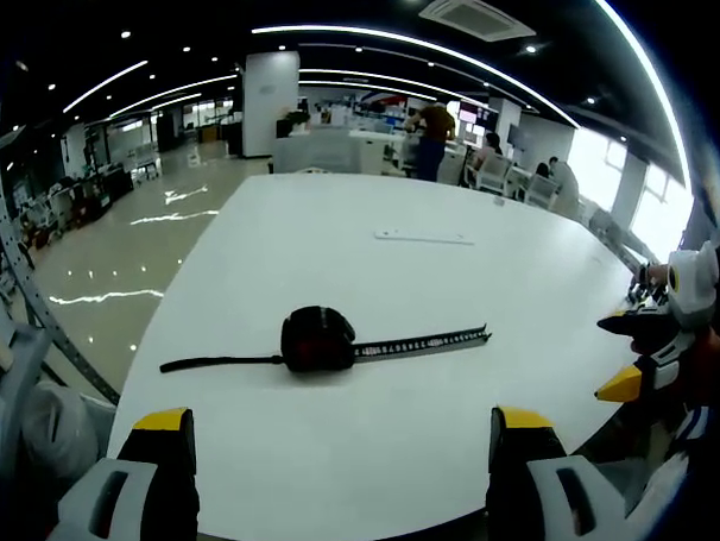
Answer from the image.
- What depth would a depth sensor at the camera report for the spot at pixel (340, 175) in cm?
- Approx. 108.3 centimetres
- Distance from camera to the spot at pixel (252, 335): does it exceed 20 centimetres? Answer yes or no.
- Yes
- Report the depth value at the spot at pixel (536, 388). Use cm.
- Approx. 30.1 centimetres
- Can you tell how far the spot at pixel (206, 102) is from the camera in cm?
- Approx. 442.5 centimetres
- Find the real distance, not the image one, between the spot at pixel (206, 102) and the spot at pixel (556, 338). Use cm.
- Approx. 732.4 centimetres
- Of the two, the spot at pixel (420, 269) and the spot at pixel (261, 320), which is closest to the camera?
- The spot at pixel (261, 320)
